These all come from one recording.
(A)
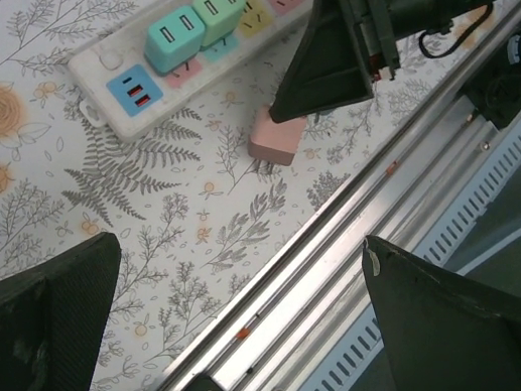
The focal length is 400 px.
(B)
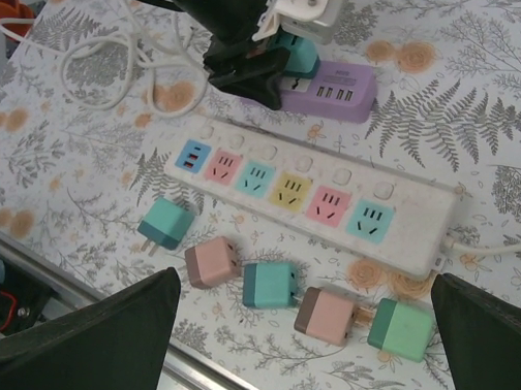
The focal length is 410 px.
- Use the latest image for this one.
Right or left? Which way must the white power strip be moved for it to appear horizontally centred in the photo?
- Left.
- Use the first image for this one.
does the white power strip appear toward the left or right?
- Left.
